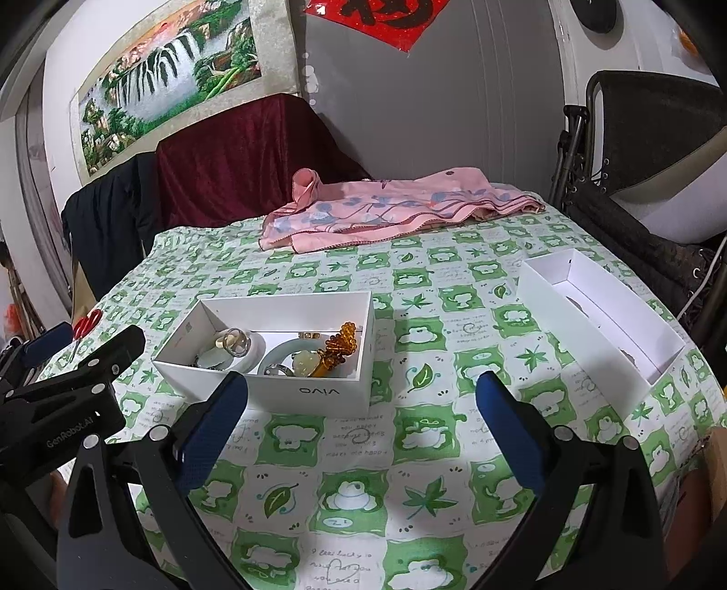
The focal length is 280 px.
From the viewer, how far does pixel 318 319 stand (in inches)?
10.02

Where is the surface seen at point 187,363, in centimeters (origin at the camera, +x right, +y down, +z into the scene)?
(-17.0, 6.4, 23.0)

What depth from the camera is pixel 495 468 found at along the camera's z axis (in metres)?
0.134

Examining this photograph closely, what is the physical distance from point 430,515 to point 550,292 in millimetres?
204

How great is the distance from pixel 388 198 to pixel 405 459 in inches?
19.67

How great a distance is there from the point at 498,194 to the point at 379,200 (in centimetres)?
25.6

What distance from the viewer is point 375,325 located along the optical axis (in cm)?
26.4

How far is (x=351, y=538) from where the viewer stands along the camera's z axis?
113mm

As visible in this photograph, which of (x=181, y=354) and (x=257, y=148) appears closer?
(x=181, y=354)

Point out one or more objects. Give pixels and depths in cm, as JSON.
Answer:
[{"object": "pink floral scarf", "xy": [386, 209], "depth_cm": 46.5}, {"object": "empty white box", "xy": [586, 317], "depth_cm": 16.7}, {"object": "jewelry box", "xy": [314, 390], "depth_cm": 16.9}]

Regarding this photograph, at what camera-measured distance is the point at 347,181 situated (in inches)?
28.34

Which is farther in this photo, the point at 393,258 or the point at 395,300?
the point at 393,258

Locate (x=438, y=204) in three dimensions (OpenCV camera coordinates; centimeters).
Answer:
(14.4, -17.4, 48.7)

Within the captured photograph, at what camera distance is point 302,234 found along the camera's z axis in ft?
1.384

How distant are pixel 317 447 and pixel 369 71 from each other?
2.697ft

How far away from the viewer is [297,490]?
0.141 meters

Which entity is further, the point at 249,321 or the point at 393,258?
the point at 393,258

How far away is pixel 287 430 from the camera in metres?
0.181
